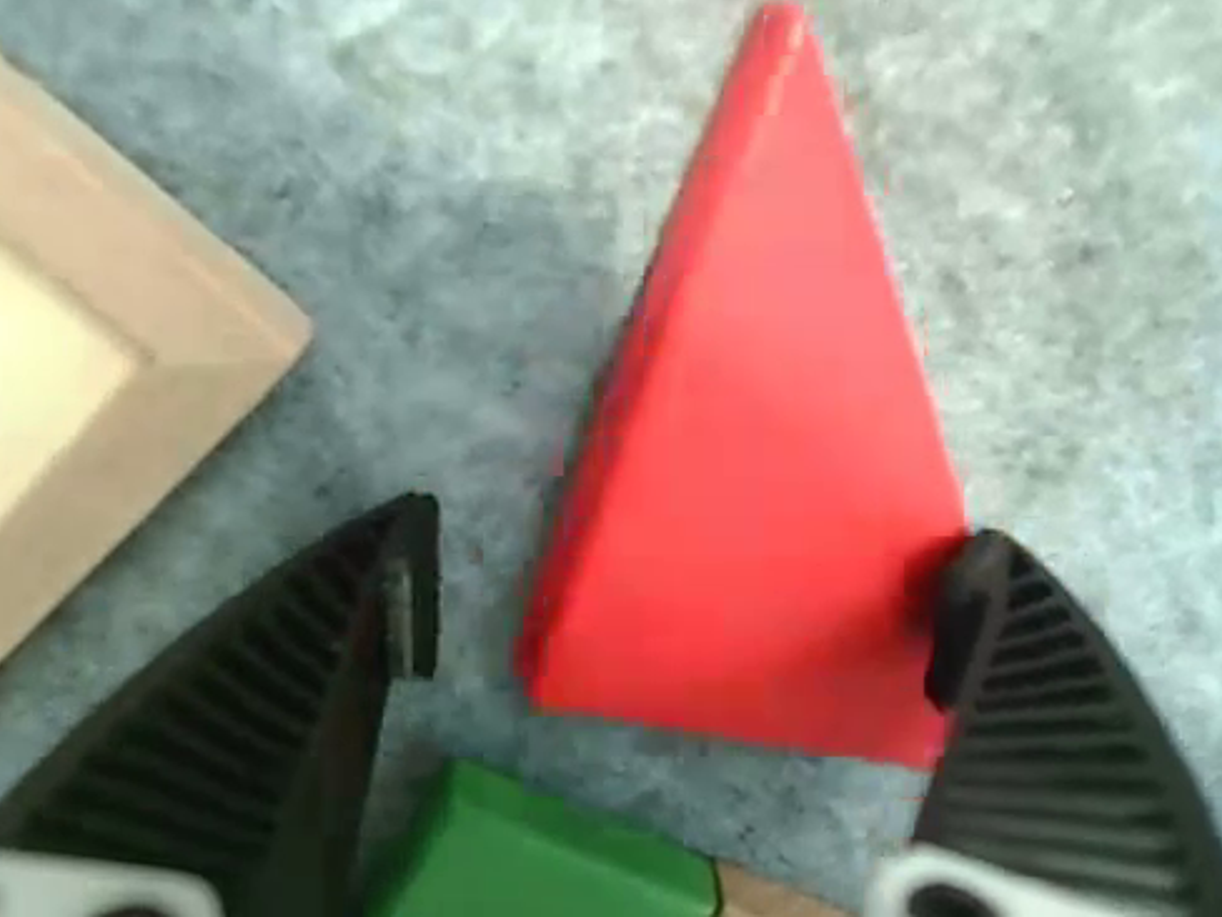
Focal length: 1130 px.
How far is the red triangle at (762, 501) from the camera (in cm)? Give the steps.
Real size ≈ 6.8 cm
Edges: (724, 735), (831, 92)
Apparent size = √((831 - 724)² + (735 - 92)²) = 652 px
Distance from the camera = focal length × real size / apparent size = 1130 × 6.8 / 652 = 11.8 cm
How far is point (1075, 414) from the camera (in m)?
0.117
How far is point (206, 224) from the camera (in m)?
0.111
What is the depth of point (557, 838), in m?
0.129
